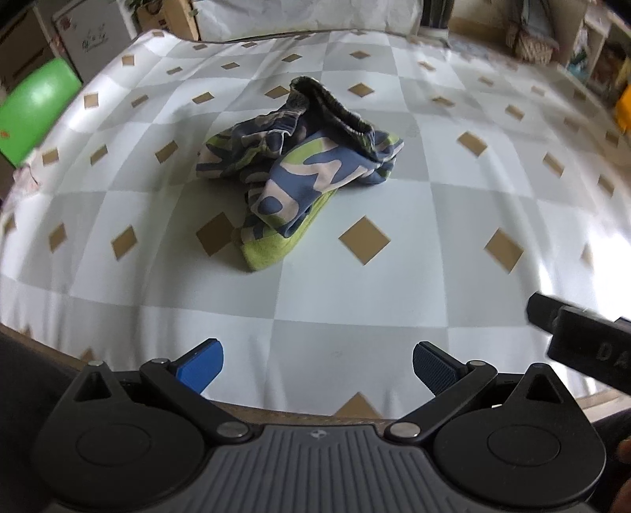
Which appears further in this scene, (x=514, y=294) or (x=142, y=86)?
(x=142, y=86)

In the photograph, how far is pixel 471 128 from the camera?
0.395 meters

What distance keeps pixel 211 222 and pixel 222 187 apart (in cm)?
5.6

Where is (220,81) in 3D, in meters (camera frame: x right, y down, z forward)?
(-0.229, -0.454, 0.560)

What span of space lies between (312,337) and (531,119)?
63.1 centimetres

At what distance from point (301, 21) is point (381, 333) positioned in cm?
167.5

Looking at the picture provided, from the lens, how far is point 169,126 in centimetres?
47.5

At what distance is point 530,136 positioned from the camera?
0.404 m

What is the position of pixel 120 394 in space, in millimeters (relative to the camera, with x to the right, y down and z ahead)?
(-57, 35, 65)

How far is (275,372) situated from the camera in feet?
0.857

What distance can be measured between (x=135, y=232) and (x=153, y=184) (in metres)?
0.093

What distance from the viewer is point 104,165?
16.38 inches

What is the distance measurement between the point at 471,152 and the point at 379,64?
14.43 inches

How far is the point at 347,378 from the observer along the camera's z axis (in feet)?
0.836

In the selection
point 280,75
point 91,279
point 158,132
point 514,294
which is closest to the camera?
point 514,294

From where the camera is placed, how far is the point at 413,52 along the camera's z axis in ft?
1.973

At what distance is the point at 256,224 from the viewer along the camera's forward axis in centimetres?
29.7

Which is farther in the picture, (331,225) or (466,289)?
(331,225)

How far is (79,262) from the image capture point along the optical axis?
0.345 m

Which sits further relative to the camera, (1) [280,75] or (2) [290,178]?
(1) [280,75]

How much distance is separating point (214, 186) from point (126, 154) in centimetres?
25.8

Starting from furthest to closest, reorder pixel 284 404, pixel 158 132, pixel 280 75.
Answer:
pixel 280 75
pixel 158 132
pixel 284 404

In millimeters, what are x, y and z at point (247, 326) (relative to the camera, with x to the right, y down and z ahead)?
(-69, 53, 281)
